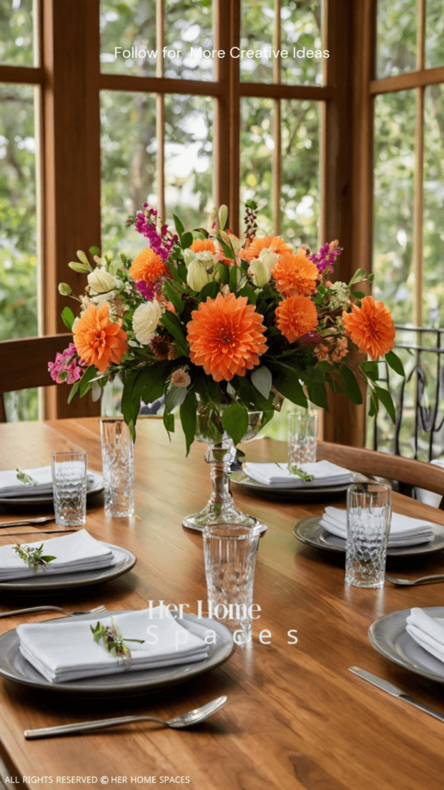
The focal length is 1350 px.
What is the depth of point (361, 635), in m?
1.70
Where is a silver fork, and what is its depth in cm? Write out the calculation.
Position in the image: (127, 720)
Opposite edges: (25, 734), (224, 704)
Span in the image = √((224 − 25)² + (734 − 704)²) = 201 px
Actual span ≈ 22.1 cm
Depth = focal length × actual span ÷ span in the image = 1350 × 22.1 ÷ 201 = 148.4 cm
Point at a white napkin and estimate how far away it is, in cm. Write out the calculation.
Position in the image: (96, 660)
Opposite edges: (20, 650), (203, 639)
Span in the image = √((203 − 20)² + (650 − 639)²) = 183 px
Actual span ≈ 21.5 cm
Depth = focal length × actual span ÷ span in the image = 1350 × 21.5 ÷ 183 = 158.6 cm
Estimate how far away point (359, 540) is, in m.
1.85
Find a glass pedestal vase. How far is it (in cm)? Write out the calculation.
Position in the image: (220, 471)
Opposite edges: (215, 412), (218, 522)
Span in the image = √((218 − 215)² + (522 − 412)²) = 110 px
Actual span ≈ 16.9 cm
Depth = focal length × actual span ÷ span in the image = 1350 × 16.9 ÷ 110 = 207.4 cm
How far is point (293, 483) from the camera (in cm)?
231.7
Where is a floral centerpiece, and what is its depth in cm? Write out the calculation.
Position in the image: (222, 332)
Opposite edges: (63, 318), (393, 341)
Span in the image = √((393 − 63)² + (341 − 318)²) = 331 px
Actual span ≈ 47.1 cm
Depth = focal length × actual span ÷ span in the image = 1350 × 47.1 ÷ 331 = 192.1 cm
